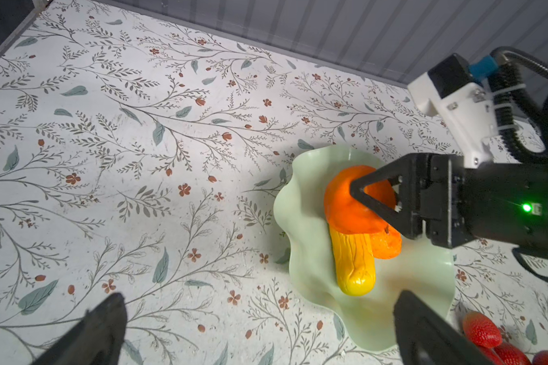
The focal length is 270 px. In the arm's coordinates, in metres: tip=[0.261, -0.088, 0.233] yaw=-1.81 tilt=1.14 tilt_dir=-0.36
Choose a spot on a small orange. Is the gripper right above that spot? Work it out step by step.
Small orange: pixel (352, 218)
Where the gripper would land: (198, 352)
Gap right in the image ≈ 0.142 m
Gap up in the image ≈ 0.109 m
Image right, in the arm's axes = (cos(yaw), sin(yaw)) = (cos(-1.81), sin(-1.81)) = (-0.237, -0.972)
Image up, in the arm's axes = (-sin(yaw), cos(yaw)) = (0.972, -0.237)
Move = gap right × image right + gap up × image up = 0.142 × (-0.237, -0.972) + 0.109 × (0.972, -0.237) = (0.072, -0.164) m
Goal = tip + move = (0.261, -0.088) + (0.072, -0.164) = (0.333, -0.252) m
Length of the move = √(0.072² + (-0.164)²) = 0.179 m
Lined up (within 0.02 m)? 0.179 ≥ 0.02, so no
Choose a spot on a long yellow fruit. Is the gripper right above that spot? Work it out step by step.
Long yellow fruit: pixel (352, 246)
Where the gripper would land: (198, 352)
Gap right in the image ≈ 0.169 m
Gap up in the image ≈ 0.099 m
Image right, in the arm's axes = (cos(yaw), sin(yaw)) = (cos(-1.81), sin(-1.81)) = (-0.237, -0.972)
Image up, in the arm's axes = (-sin(yaw), cos(yaw)) = (0.972, -0.237)
Move = gap right × image right + gap up × image up = 0.169 × (-0.237, -0.972) + 0.099 × (0.972, -0.237) = (0.056, -0.188) m
Goal = tip + move = (0.261, -0.088) + (0.056, -0.188) = (0.317, -0.276) m
Length of the move = √(0.056² + (-0.188)²) = 0.196 m
Lined up (within 0.02 m)? 0.196 ≥ 0.02, so no
